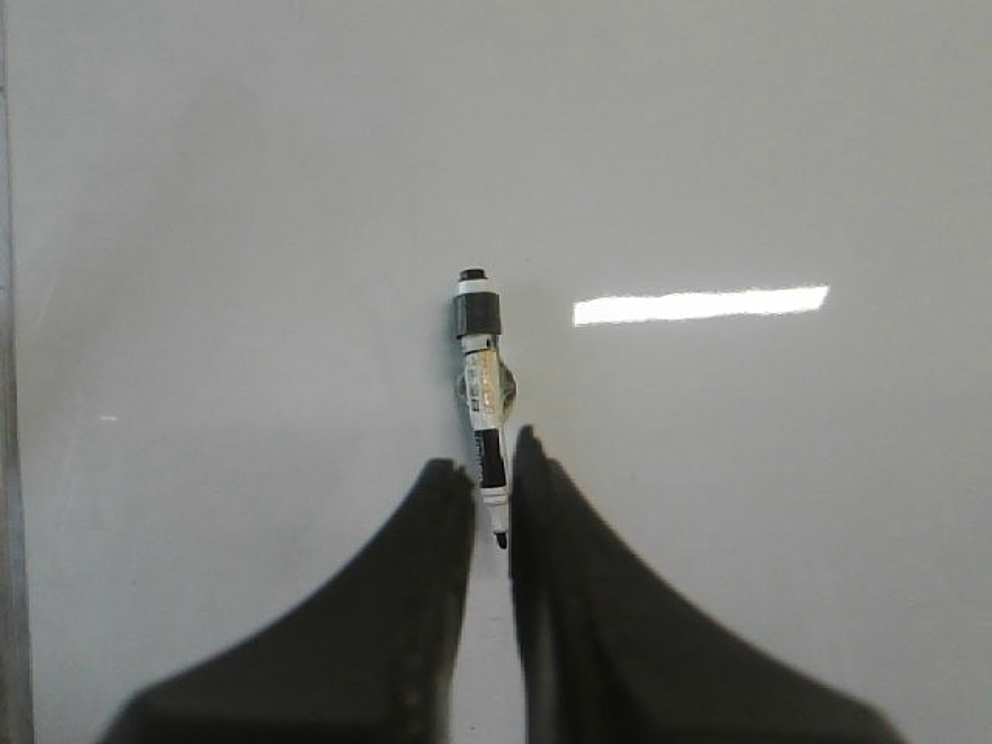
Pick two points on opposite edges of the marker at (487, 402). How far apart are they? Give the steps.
Actual size ≈ 13.6 cm
Edges: (479, 268), (497, 540)
Apparent size = √((497 - 479)² + (540 - 268)²) = 273 px
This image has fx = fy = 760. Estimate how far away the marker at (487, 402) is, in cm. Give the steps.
Depth = focal length × actual size / apparent size = 760 × 13.6 / 273 = 37.9 cm
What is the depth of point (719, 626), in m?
0.076
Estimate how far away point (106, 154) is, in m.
0.412
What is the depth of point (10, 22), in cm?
41.9
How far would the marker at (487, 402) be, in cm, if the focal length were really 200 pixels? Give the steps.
Depth = focal length × actual size / apparent size = 200 × 13.6 / 273 = 10.0 cm
